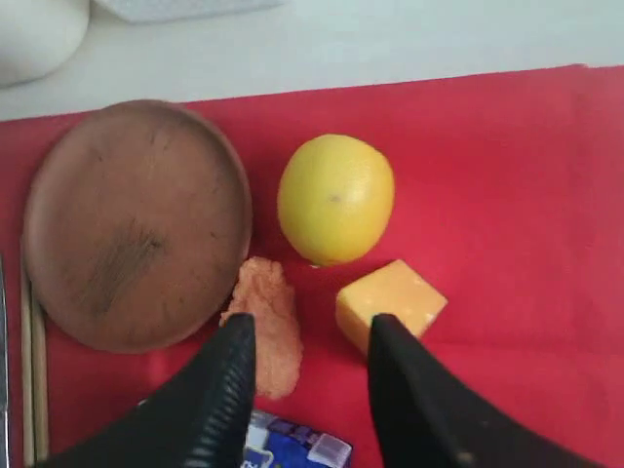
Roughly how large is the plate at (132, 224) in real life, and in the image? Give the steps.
Real span ≈ 14.8 cm
Edges: (130, 353), (145, 100)
Span in the image = √((145 - 130)² + (353 - 100)²) = 253 px
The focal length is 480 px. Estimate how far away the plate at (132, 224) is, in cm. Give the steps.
Depth = focal length × real span / span in the image = 480 × 14.8 / 253 = 28.1 cm
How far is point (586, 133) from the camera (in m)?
0.234
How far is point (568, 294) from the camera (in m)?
0.229
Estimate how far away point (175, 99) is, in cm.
30.6
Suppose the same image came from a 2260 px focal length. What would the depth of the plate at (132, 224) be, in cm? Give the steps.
Depth = focal length × real span / span in the image = 2260 × 14.8 / 253 = 132.2 cm
